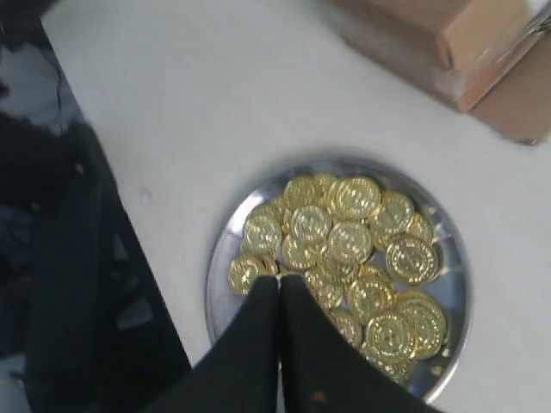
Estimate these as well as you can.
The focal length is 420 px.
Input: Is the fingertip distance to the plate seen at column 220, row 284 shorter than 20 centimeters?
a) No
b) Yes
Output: a
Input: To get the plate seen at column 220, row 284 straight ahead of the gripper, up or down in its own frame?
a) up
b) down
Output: b
